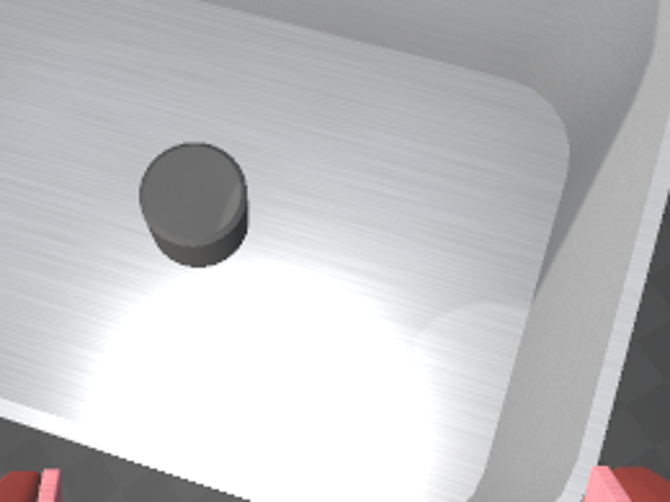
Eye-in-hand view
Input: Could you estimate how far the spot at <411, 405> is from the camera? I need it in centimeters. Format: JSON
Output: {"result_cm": 24}
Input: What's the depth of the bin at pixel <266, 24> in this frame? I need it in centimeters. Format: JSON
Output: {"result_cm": 26}
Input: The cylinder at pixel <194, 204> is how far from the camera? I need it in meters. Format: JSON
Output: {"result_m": 0.22}
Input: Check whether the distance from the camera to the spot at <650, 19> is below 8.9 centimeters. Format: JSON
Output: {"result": false}
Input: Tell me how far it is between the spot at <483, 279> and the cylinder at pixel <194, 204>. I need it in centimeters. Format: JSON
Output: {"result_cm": 8}
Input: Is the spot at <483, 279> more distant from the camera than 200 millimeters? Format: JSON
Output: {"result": true}
